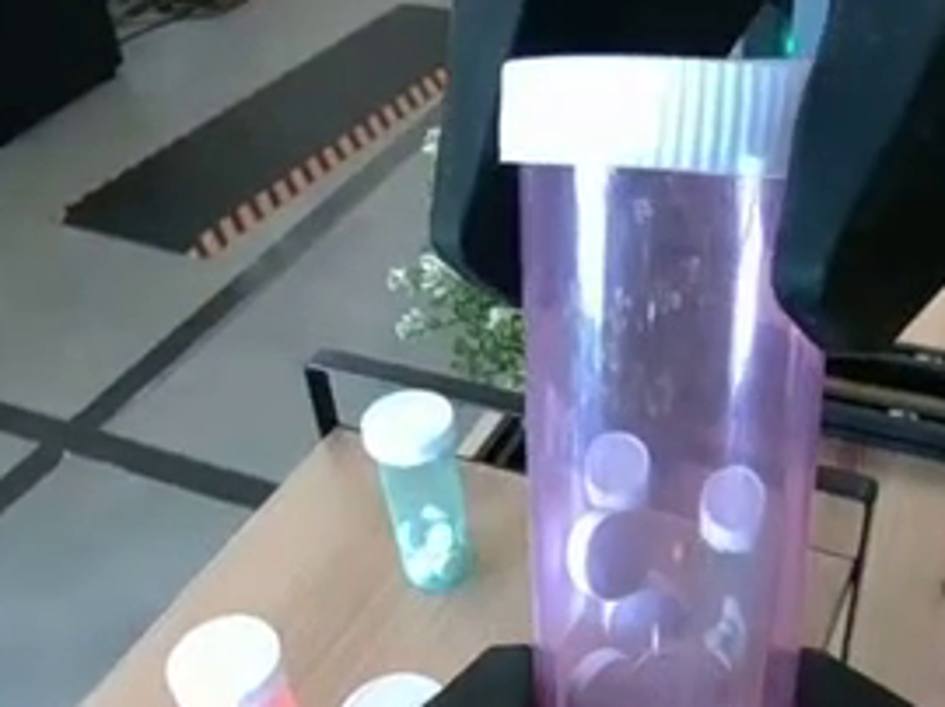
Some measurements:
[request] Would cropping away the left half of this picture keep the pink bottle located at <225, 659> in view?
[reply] no
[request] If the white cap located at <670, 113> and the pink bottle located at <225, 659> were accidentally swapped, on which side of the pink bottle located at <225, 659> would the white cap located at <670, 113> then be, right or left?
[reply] left
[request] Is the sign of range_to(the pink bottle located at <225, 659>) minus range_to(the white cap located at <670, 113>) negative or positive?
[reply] positive
